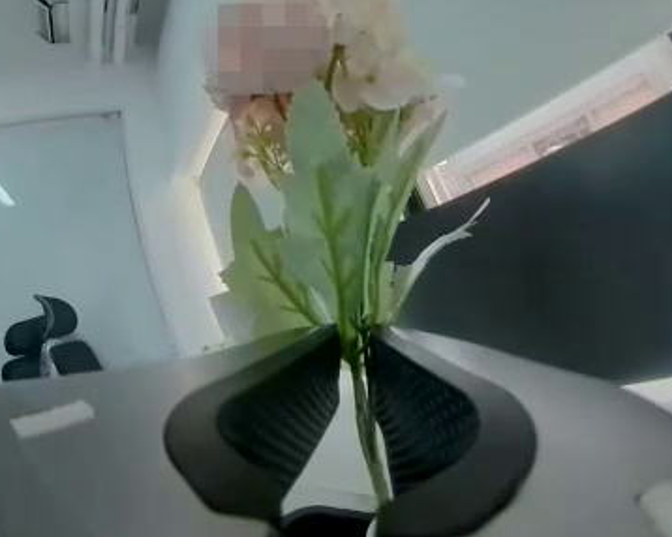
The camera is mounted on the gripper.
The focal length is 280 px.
Check which of point (147, 316) and point (539, 203) is farther from the camera.
Answer:
point (147, 316)
Does point (515, 254) fall at a range of less than 400 millimeters from the camera?
Answer:
Yes.
Tell me the distance from the viewpoint to point (545, 258). (in millimeters) Roughly is fine. Number only.
Answer:
211
Depth comparison between point (280, 412) and point (511, 278): which is farther?
Answer:
point (511, 278)
Range to point (573, 348) (millimeters)? Roughly is fine. Number only.
Answer:
221
